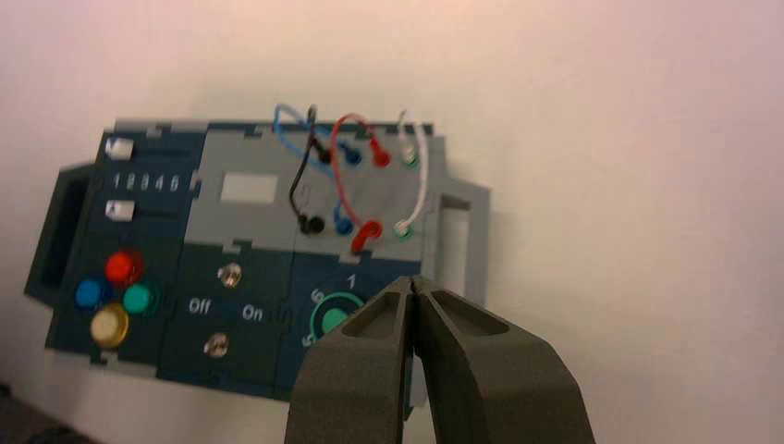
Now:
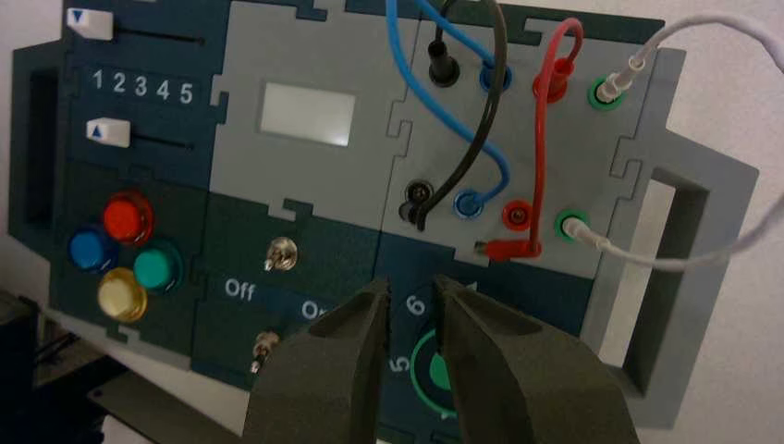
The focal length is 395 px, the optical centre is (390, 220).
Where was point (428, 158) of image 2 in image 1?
[320, 204]
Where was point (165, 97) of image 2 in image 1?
[160, 188]
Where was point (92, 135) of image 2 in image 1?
[109, 210]
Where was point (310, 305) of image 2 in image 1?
[248, 308]
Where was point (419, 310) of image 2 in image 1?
[319, 299]
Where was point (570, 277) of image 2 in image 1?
[406, 262]
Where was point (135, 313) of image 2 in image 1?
[118, 336]
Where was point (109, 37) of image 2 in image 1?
[129, 155]
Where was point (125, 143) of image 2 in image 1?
[129, 216]
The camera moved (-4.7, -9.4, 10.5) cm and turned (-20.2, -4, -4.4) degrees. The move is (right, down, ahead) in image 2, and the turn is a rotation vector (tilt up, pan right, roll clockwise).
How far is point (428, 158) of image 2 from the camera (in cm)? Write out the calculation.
In image 1: (320, 204)
Lens distortion: small
With the camera's turn undone = (320, 204) rotated by (20.2, 4, 4.4) degrees = (351, 52)
Disparity in y = 52 − 158 = -106 px
Pixels from centre = 52 − 220 = -168 px
Depth = (focal length × move down − pixels from centre × move ahead) ÷ disparity = (395 × (-9.4) − (-168) × 10.5) ÷ (-106) = (-3713 − (-1764)) ÷ (-106) = -1949 ÷ (-106) = 18.4 cm
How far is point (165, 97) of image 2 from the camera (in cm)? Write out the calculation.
In image 1: (160, 188)
Lens distortion: small
With the camera's turn undone = (160, 188) rotated by (20.2, 4, 4.4) degrees = (183, 23)
Disparity in y = 23 − 97 = -74 px
Pixels from centre = 23 − 220 = -197 px
Depth = (focal length × move down − pixels from centre × move ahead) ÷ disparity = (395 × (-9.4) − (-197) × 10.5) ÷ (-74) = (-3713 − (-2068.5)) ÷ (-74) = -1644.5 ÷ (-74) = 22.2 cm
